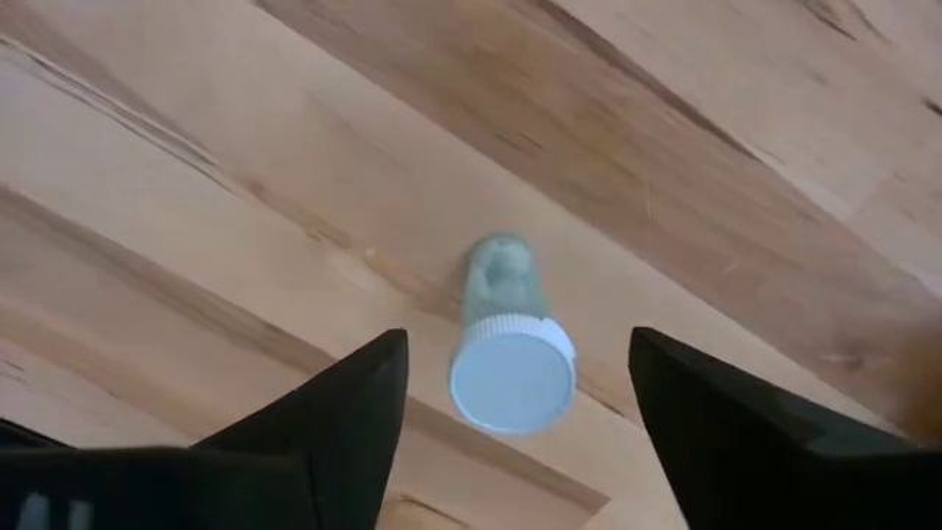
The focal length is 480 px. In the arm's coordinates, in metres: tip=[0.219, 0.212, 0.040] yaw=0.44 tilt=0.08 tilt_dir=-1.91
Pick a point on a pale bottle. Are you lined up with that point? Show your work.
Pale bottle: pixel (505, 342)
Where the gripper would land: (525, 344)
Offset right in the image ≈ -0.005 m
Offset up in the image ≈ 0.007 m
Image right, in the arm's axes = (cos(yaw), sin(yaw)) = (cos(0.44), sin(0.44)) = (0.905, 0.426)
Image up, in the arm's axes = (-sin(yaw), cos(yaw)) = (-0.426, 0.905)
Move = offset right × image right + offset up × image up = -0.005 × (0.905, 0.426) + 0.007 × (-0.426, 0.905) = (-0.008, 0.004) m
Goal = tip + move = (0.219, 0.212) + (-0.008, 0.004) = (0.211, 0.216) m
Length of the move = √((-0.008)² + 0.004²) = 0.009 m
Lined up (within 0.02 m)? 0.009 < 0.02, so yes
